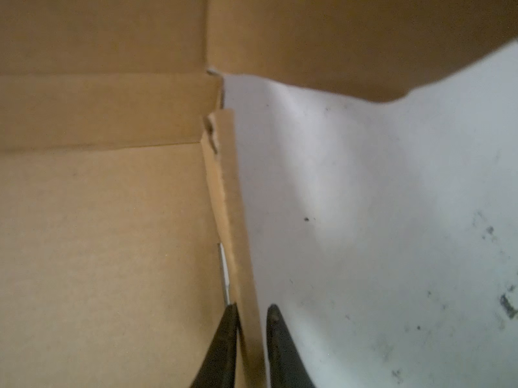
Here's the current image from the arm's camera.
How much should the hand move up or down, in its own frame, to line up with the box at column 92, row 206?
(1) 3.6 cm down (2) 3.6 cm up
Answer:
(2) 3.6 cm up
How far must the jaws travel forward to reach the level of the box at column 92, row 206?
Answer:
2.6 cm
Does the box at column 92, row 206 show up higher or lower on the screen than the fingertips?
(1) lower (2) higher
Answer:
(2) higher
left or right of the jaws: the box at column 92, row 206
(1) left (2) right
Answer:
(1) left
